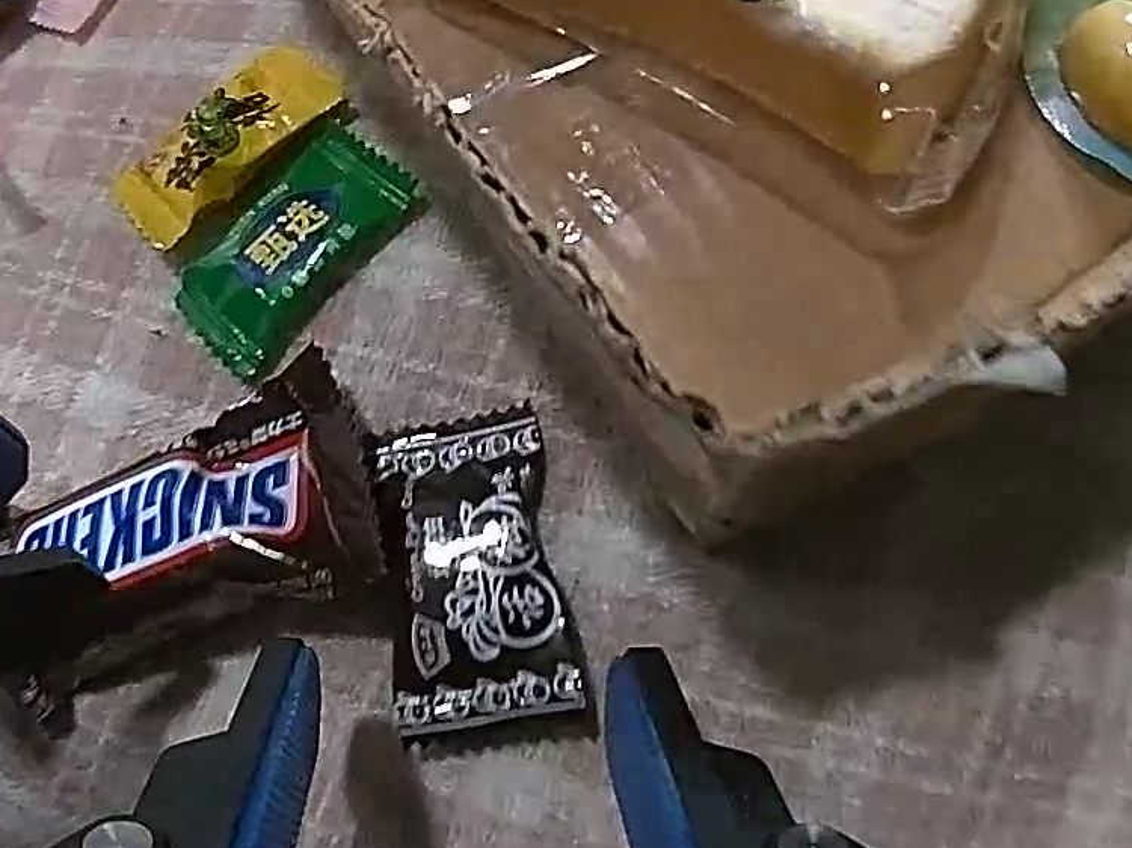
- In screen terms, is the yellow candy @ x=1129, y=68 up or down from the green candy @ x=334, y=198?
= up
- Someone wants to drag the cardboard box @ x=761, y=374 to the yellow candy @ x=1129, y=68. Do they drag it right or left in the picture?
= right
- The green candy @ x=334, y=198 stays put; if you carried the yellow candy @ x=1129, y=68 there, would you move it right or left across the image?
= left
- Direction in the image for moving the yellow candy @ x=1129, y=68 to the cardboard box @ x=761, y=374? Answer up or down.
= down
